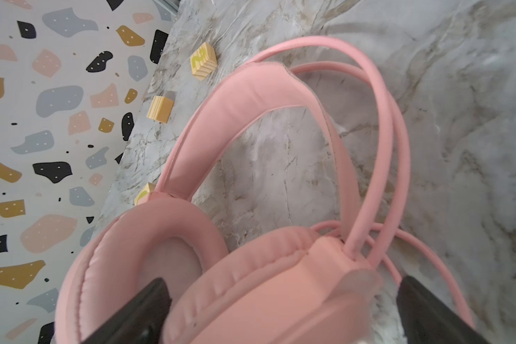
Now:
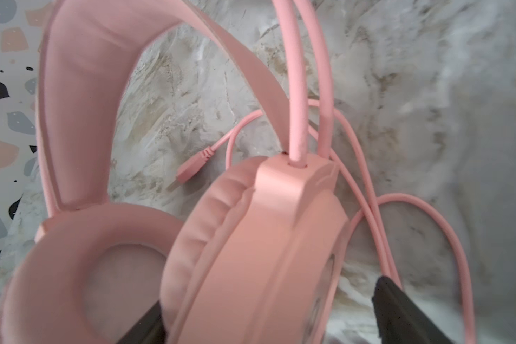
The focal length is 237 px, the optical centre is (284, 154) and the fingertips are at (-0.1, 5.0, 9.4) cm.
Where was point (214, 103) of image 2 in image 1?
[273, 216]
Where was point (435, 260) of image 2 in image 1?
out of view
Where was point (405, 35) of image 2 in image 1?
out of view
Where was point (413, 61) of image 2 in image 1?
out of view
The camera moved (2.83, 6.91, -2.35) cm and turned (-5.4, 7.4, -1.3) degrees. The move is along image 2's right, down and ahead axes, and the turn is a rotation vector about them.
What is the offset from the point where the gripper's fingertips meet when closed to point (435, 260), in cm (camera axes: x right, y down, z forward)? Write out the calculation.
Same point in image 1: out of view, so can't triangulate
Depth ≈ 11.9 cm
Right of the camera ≈ 7.6 cm
Down from the camera ≈ 5.0 cm
From the fingertips = (right, down, depth) - fingertips = (7.6, 5.0, 11.9) - (-0.1, 5.0, 9.4) = (7.7, 0.0, 2.5) cm
Would closing now pinch that exact spot? no
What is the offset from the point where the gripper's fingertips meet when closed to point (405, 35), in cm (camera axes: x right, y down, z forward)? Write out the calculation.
Same point in image 1: out of view, so can't triangulate
Depth ≈ 14.7 cm
Right of the camera ≈ 7.5 cm
Down from the camera ≈ -6.9 cm
From the fingertips = (right, down, depth) - fingertips = (7.5, -6.9, 14.7) - (-0.1, 5.0, 9.4) = (7.6, -11.9, 5.3) cm
Would closing now pinch that exact spot? no
